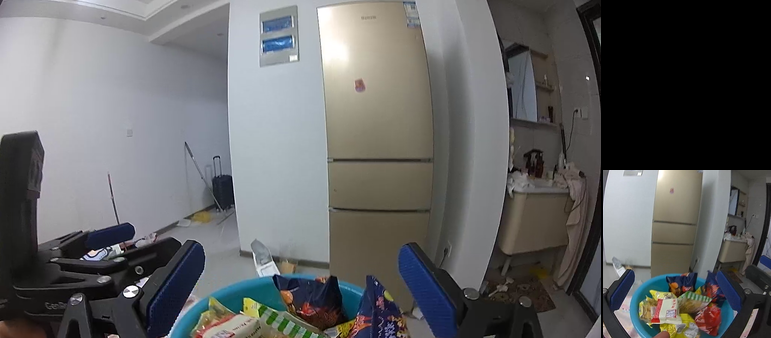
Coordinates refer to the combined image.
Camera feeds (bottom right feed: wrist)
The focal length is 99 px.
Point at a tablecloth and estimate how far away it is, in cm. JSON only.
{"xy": [622, 314], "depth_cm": 25.5}
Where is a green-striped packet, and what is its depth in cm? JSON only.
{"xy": [694, 300], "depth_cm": 23.2}
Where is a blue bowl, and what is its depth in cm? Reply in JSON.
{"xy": [638, 295], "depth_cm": 27.8}
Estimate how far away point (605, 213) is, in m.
1.320
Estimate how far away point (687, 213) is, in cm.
108.5
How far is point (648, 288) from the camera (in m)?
0.331
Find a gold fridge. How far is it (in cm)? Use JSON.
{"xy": [677, 213], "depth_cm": 106.3}
